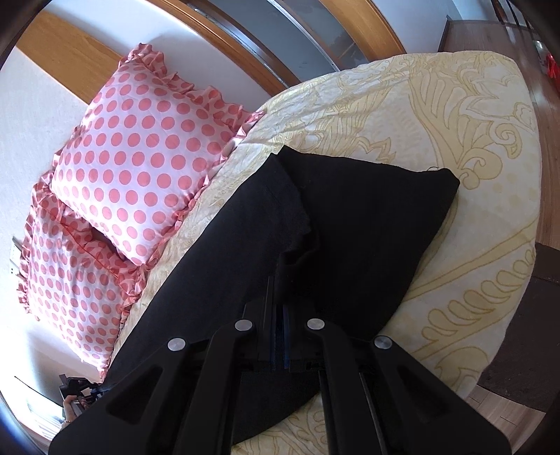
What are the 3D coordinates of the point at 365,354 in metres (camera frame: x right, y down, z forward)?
(0.031, 0.046, 0.064)

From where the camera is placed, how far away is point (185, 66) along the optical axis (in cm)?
43.5

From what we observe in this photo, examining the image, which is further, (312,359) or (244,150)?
(244,150)

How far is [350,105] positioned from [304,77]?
2354mm

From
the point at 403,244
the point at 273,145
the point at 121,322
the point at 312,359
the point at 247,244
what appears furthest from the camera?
the point at 121,322

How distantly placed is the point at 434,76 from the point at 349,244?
0.182 meters

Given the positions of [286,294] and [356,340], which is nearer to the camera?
[356,340]

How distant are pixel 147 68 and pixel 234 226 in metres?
0.471

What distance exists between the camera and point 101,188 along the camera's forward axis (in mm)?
322

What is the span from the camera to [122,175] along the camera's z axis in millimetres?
330

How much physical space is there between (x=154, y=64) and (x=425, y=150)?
606 mm

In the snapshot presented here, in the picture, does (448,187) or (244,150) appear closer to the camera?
(448,187)

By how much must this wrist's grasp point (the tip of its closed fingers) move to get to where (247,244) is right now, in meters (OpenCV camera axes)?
(-0.026, -0.024, 0.040)

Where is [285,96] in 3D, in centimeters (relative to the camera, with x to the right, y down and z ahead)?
(1.1, -24.7, 35.3)

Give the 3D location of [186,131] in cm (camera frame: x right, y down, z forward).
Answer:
(-17.9, -18.5, 35.8)

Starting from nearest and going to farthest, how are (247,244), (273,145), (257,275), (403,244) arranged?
(403,244)
(257,275)
(247,244)
(273,145)

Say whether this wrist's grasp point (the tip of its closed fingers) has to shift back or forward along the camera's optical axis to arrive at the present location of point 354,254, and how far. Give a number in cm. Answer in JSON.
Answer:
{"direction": "back", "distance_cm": 2.5}

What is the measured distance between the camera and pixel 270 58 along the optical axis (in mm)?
1718

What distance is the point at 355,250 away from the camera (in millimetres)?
104

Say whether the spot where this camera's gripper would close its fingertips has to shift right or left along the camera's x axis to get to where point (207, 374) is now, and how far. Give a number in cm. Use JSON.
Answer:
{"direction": "left", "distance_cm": 2.3}

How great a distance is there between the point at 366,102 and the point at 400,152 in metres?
0.091

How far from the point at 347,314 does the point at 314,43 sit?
135.6 cm

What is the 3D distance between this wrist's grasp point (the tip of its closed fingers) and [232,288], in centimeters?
4.7

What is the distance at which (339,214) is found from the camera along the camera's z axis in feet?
0.406

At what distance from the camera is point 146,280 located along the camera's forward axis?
40.1 cm

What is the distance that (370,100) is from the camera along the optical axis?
0.549 ft

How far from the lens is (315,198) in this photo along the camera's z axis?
145mm
